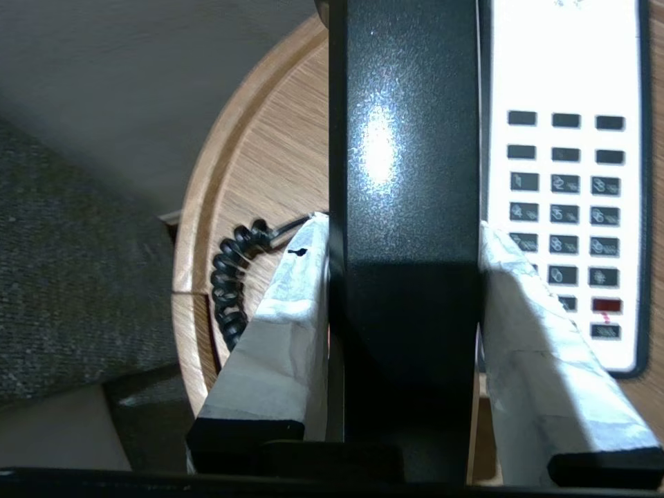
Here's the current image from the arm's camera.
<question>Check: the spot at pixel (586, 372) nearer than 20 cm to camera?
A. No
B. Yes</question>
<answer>B. Yes</answer>
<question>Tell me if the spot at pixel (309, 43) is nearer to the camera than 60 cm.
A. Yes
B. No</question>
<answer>A. Yes</answer>
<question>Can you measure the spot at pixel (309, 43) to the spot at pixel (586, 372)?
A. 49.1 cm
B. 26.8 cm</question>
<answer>B. 26.8 cm</answer>
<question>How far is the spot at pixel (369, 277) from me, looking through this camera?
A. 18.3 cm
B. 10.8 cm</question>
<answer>B. 10.8 cm</answer>
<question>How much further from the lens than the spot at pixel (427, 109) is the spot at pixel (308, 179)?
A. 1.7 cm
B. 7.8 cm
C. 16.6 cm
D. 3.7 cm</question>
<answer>C. 16.6 cm</answer>
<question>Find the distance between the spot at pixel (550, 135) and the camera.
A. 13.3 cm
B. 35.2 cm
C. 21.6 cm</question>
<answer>C. 21.6 cm</answer>
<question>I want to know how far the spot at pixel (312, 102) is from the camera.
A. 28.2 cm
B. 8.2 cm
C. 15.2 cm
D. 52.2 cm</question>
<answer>A. 28.2 cm</answer>
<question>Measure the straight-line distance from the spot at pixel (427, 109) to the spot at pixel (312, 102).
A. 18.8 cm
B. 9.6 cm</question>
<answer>A. 18.8 cm</answer>
